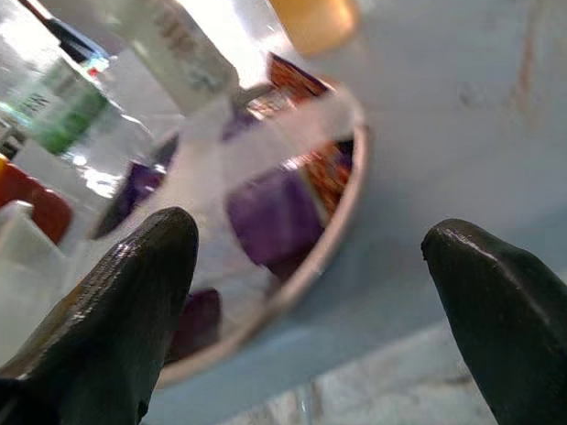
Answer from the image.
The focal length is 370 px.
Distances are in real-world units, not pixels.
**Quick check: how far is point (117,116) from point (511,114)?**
22.8cm

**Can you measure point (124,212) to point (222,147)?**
6.7cm

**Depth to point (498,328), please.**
7.1cm

